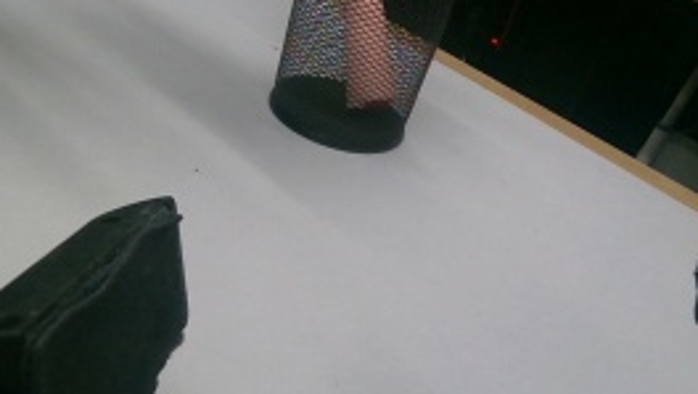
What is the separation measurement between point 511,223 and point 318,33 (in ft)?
0.463

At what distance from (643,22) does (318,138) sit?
1.573 m

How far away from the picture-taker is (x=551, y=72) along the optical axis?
1.768m

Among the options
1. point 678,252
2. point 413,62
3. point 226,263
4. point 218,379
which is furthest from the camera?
point 678,252

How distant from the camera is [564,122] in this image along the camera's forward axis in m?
0.514

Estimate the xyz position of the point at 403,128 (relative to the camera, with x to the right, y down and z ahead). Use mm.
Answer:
(32, -40, 330)

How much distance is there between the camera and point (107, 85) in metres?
0.301

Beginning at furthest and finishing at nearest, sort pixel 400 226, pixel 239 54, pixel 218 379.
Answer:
pixel 239 54 > pixel 400 226 > pixel 218 379

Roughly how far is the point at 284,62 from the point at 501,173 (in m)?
0.146

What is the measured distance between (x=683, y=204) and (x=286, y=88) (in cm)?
29.3

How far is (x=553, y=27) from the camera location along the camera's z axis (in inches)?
68.68

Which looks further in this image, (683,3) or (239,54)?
(683,3)

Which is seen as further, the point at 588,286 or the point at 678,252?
the point at 678,252

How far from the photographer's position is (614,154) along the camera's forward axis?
0.482 meters

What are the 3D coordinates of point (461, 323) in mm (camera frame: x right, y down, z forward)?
(45, 50, 225)

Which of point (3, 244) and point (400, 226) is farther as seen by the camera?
point (400, 226)

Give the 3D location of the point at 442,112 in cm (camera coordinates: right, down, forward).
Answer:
(6.7, -6.0, 40.3)

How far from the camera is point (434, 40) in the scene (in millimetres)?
298

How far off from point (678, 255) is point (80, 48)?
14.23 inches

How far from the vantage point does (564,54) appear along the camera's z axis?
5.668ft

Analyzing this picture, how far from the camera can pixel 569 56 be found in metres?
1.719

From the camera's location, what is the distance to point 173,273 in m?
0.084

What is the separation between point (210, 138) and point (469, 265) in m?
0.139
